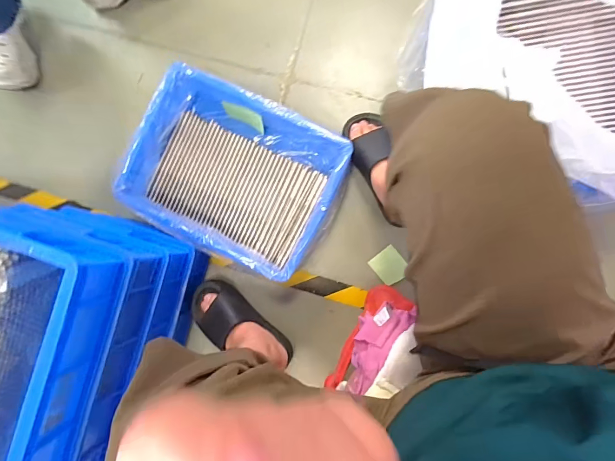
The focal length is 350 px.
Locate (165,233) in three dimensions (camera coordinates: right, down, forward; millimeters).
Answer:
(-294, 7, 732)

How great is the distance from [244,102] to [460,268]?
54.4 centimetres

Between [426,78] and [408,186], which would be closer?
[408,186]

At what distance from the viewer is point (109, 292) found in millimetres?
481

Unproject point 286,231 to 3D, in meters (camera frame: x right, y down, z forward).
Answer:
(-0.045, 0.002, 0.751)

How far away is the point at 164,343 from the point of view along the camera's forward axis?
510 millimetres

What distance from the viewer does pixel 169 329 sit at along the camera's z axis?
0.69 meters

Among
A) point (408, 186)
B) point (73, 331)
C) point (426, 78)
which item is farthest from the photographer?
point (426, 78)

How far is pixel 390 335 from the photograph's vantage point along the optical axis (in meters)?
0.53

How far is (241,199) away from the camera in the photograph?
78.6 cm

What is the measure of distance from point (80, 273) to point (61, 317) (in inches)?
2.04

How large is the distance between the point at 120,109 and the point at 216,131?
0.24 m

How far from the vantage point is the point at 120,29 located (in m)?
0.84

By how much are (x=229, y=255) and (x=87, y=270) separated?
0.30 m

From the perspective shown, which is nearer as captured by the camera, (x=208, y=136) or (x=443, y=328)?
(x=443, y=328)

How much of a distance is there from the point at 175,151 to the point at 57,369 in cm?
48.8

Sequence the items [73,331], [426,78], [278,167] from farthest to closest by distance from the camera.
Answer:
1. [278,167]
2. [426,78]
3. [73,331]

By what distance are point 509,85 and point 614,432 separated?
51.7cm

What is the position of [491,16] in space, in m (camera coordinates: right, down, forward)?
(0.281, -0.326, 0.542)

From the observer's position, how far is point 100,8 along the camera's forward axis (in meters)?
0.83

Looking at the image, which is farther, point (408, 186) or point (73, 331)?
point (73, 331)

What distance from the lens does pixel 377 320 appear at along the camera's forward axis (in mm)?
540

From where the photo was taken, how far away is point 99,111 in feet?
2.56
